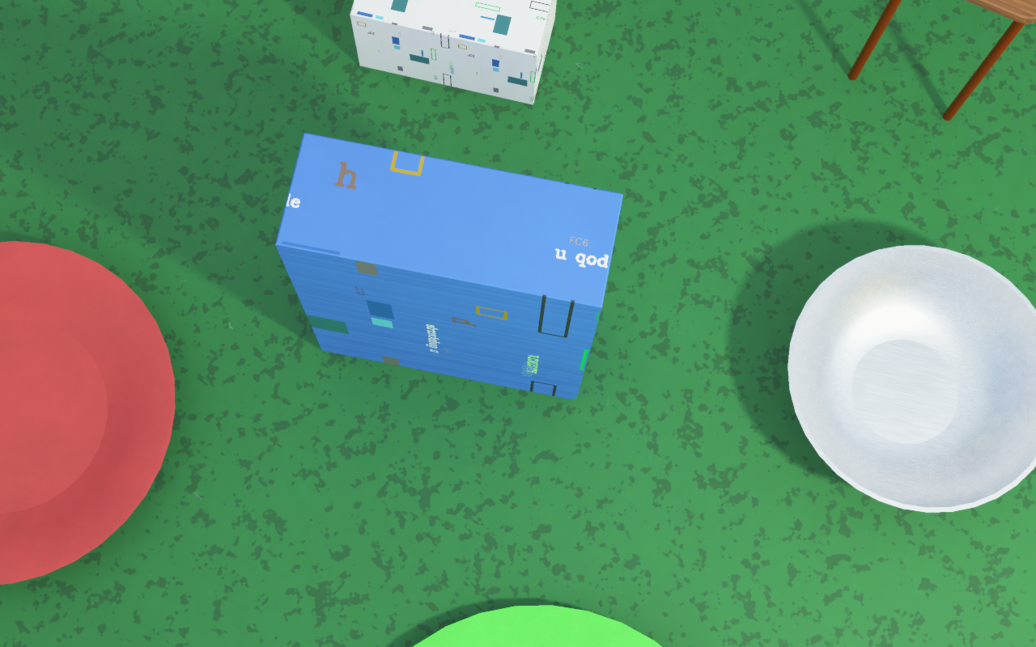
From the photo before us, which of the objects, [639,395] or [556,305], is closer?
[556,305]

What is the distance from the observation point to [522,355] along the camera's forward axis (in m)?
0.86

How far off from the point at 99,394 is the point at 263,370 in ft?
0.35

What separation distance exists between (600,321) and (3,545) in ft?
1.34

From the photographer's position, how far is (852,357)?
37.47 inches

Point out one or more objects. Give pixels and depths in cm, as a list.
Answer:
- bowl [919, 378]: 95.0 cm

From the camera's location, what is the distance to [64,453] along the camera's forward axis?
92.4 centimetres

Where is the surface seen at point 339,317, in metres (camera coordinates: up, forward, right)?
(0.004, 0.856, -0.107)

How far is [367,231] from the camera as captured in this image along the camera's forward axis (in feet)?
2.43

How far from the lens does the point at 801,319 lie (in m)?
0.91

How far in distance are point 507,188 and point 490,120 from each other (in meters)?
0.26

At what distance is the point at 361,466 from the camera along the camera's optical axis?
93.0cm

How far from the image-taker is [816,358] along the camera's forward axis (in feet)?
3.08

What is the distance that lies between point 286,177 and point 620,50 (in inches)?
9.92

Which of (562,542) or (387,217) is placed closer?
(387,217)

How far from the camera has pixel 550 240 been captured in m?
0.74

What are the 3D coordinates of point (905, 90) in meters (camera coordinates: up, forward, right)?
(0.164, 1.010, 0.274)
